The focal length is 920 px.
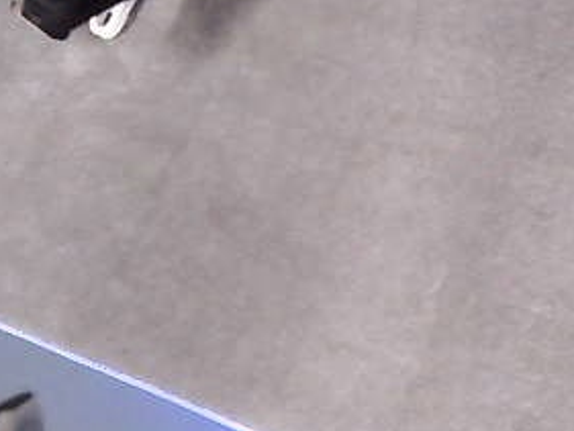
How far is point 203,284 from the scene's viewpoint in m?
0.39

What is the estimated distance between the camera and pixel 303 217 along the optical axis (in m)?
0.38

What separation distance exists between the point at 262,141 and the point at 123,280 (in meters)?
0.09

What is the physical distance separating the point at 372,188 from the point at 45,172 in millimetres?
169

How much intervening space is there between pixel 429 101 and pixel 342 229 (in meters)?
0.06

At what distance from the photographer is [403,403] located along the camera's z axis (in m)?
0.34

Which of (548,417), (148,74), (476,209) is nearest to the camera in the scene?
(548,417)

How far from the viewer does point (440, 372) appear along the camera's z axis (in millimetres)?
335

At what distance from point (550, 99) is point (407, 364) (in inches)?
4.57

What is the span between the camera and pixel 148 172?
425mm

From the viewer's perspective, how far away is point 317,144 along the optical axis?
0.39 metres

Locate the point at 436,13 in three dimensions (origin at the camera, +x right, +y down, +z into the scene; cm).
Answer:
(6.3, -8.5, 38.4)

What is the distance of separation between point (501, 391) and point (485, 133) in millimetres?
101

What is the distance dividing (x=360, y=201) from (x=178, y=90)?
11.2 centimetres

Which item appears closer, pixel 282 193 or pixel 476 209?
pixel 476 209

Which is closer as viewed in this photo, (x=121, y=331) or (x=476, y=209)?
(x=476, y=209)

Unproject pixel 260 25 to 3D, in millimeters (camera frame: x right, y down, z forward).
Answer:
(-12, -86, 423)

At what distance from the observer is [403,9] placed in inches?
15.43

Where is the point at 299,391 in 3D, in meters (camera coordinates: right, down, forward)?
(0.005, 0.069, 0.357)

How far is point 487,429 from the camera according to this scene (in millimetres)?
320

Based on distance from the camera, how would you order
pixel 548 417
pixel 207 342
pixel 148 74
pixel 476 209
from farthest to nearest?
pixel 148 74, pixel 207 342, pixel 476 209, pixel 548 417

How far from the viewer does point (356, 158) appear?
1.245 ft
